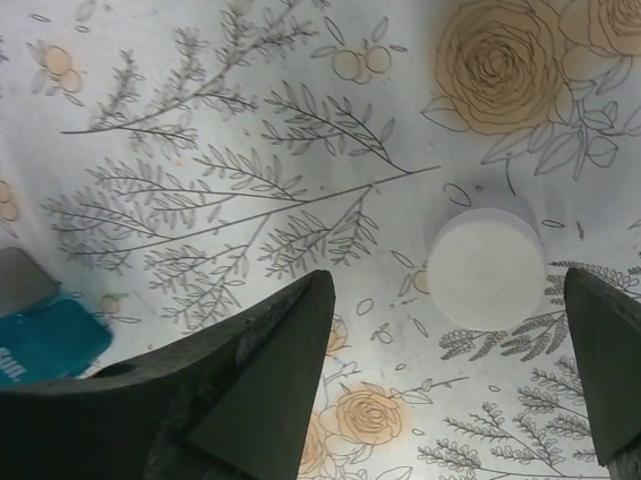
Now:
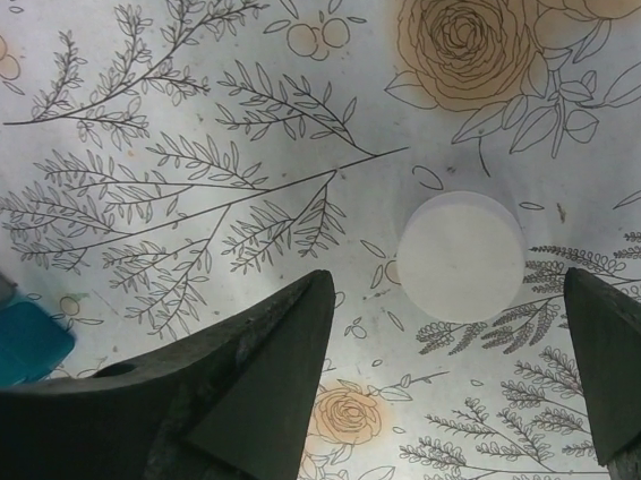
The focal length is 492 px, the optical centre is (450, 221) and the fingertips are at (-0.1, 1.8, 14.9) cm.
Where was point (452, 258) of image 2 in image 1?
[479, 270]
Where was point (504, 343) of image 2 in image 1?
[522, 351]
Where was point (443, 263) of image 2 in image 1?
[471, 274]
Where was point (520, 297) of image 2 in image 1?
[539, 308]
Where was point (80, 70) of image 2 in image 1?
[138, 86]
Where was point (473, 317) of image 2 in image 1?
[495, 326]
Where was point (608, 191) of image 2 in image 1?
[625, 212]
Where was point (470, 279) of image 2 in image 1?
[496, 290]
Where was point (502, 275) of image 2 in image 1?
[523, 287]
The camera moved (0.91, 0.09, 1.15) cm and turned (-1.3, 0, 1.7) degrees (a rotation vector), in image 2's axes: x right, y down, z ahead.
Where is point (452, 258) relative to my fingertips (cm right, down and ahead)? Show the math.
Match in image 1: (479, 270)
Lens distortion: small
Corrected for the turn = (479, 270) rotated by (1.3, 0, -1.7) degrees = (480, 258)
Shift in x = 480 - 452 = 28 px
Pixels from centre = 480 - 450 = 30 px
Depth = (focal length · move right - pixels from centre · move ahead) / shift = (492 · 0.91 - 30 · 1.15) / 28 = (447.72 - 34.5) / 28 = 413.22 / 28 = 14.8 cm
Right of the camera = (x - centre x) · depth / focal length = (452 - 450) · 14.8 / 492 = 0.1 cm
Down from the camera = (y - centre y) · depth / focal length = (258 - 221) · 14.8 / 492 = 1.1 cm
From the fingertips = (right, down, depth) - fingertips = (0.1, 1.1, 14.8) - (-0.1, 1.8, 14.9) = (0.2, -0.7, -0.1) cm
Between the fingers? yes
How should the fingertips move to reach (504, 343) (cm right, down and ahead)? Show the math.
Match in image 1: (522, 351)
Lens distortion: small
Corrected for the turn = (522, 351) rotated by (1.3, 0, -1.7) degrees = (525, 337)
Shift in x = 525 - 504 = 21 px
Pixels from centre = 525 - 450 = 75 px
Depth = (focal length · move right - pixels from centre · move ahead) / shift = (492 · 0.91 - 75 · 1.15) / 21 = (447.72 - 86.25) / 21 = 361.47 / 21 = 17.2 cm
Right of the camera = (x - centre x) · depth / focal length = (504 - 450) · 17.2 / 492 = 1.9 cm
Down from the camera = (y - centre y) · depth / focal length = (343 - 221) · 17.2 / 492 = 4.3 cm
From the fingertips = (right, down, depth) - fingertips = (1.9, 4.3, 17.2) - (-0.1, 1.8, 14.9) = (2.0, 2.5, 2.3) cm
Between the fingers? no
